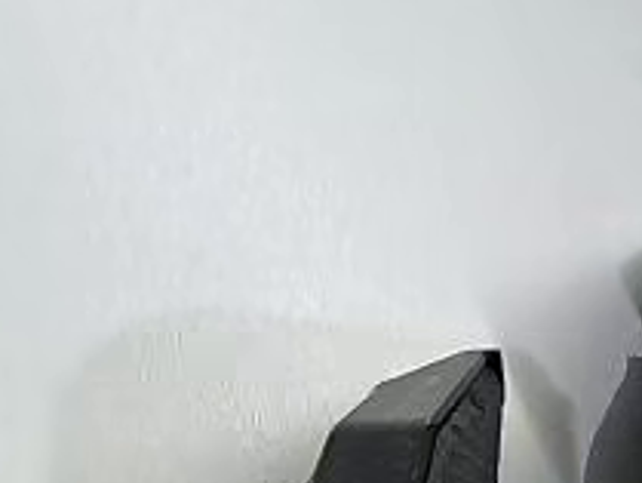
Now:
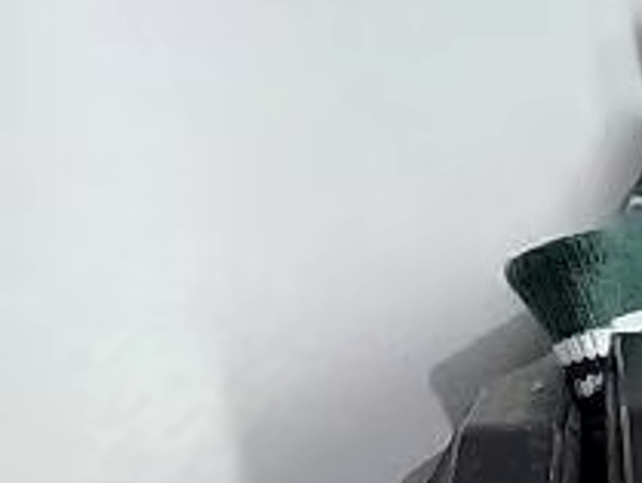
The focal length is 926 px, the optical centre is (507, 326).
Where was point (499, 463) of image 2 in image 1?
on the gripper
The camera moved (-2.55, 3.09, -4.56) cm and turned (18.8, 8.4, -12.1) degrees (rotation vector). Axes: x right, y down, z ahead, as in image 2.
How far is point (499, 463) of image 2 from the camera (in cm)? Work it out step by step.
In image 1: it moves with the camera, so can't triangulate
Depth by eye ≈ 7.2 cm
